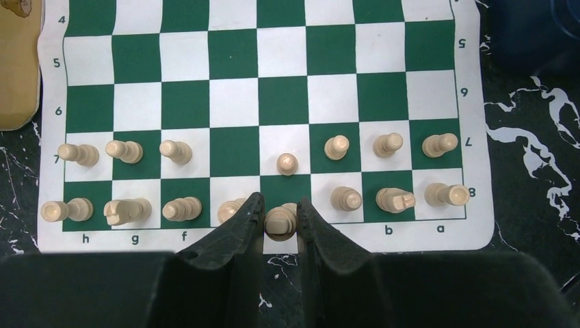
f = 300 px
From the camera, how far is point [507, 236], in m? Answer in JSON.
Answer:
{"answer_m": 0.211}
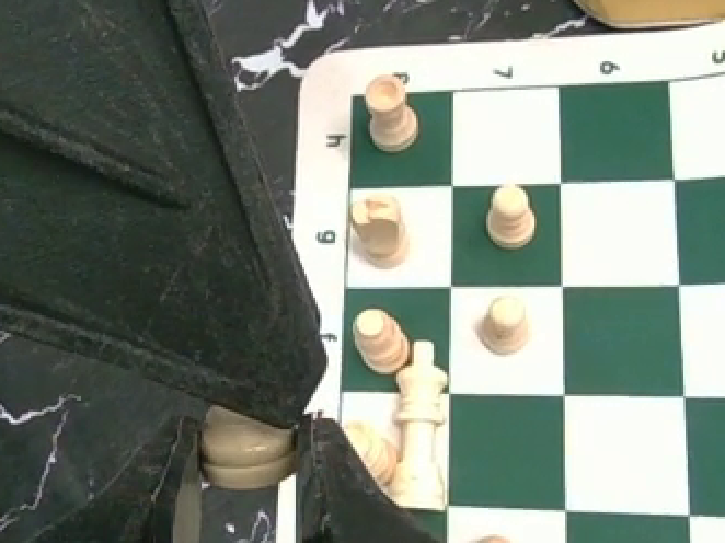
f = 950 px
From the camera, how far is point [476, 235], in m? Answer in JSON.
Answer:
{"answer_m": 0.333}
